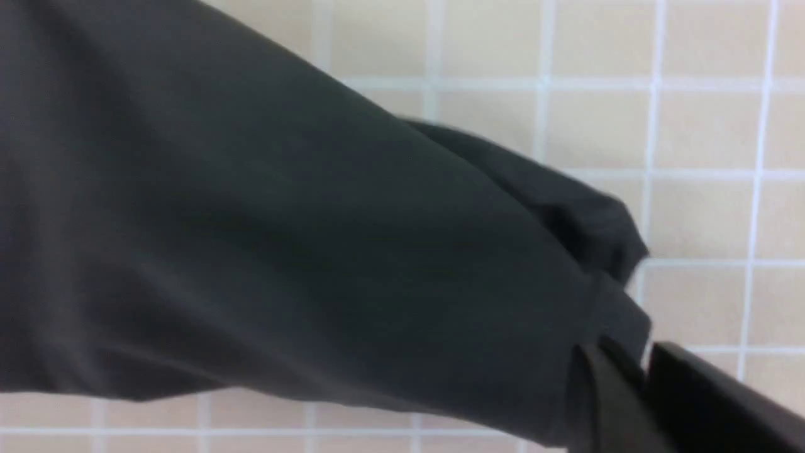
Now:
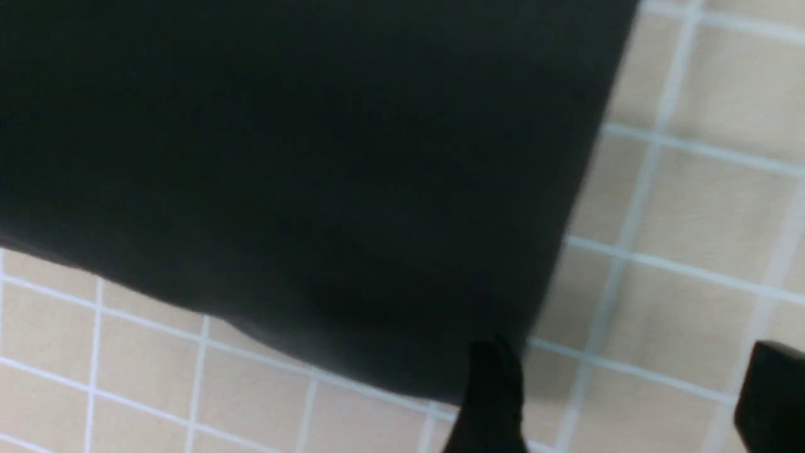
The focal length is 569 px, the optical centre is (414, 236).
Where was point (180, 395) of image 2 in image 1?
out of view
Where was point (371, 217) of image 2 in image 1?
out of view
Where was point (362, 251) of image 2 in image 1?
out of view
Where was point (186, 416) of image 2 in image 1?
out of view
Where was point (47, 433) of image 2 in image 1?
out of view
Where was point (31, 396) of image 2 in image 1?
out of view
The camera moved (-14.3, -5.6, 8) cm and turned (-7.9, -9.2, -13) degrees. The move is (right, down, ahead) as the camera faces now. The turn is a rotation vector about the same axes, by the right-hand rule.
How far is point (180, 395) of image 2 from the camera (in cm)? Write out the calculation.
Same point in image 1: out of view, so can't triangulate
Depth by eye ≈ 23.7 cm
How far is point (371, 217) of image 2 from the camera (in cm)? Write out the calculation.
Same point in image 1: out of view, so can't triangulate
Depth by eye ≈ 18.0 cm
